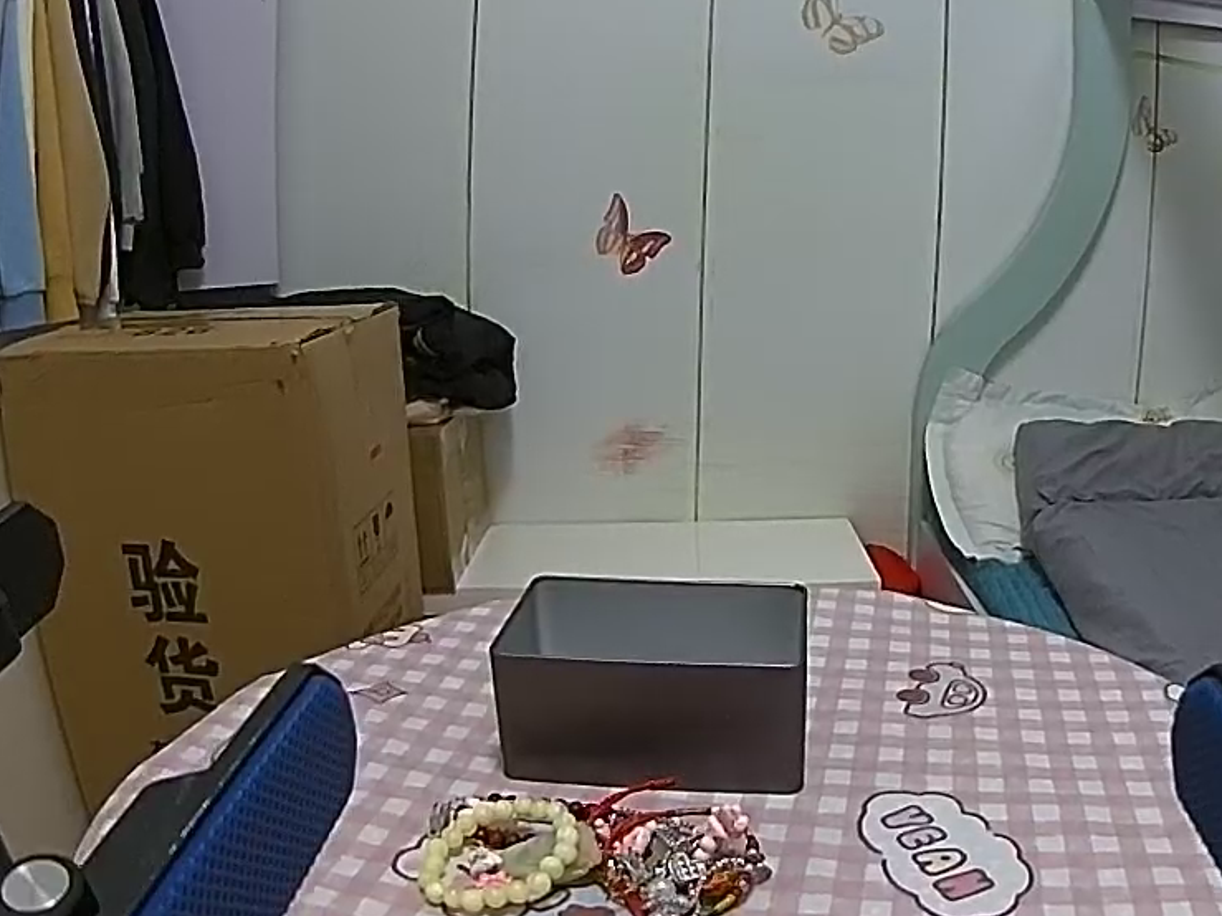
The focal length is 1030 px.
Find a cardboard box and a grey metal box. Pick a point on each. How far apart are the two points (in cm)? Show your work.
Cardboard box: at (447, 443), depth ≈ 143.3 cm
Grey metal box: at (620, 682), depth ≈ 43.3 cm
Difference across the image ≈ 39.2 cm
Depth difference = 143.3 - 43.3 = 100.0 cm
Distance = √(difference across the image² + depth difference²) = √(39.2² + 100.0²) = 107.4 cm
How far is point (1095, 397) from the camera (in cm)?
176.2
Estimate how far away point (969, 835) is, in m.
0.406
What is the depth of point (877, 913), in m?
0.356
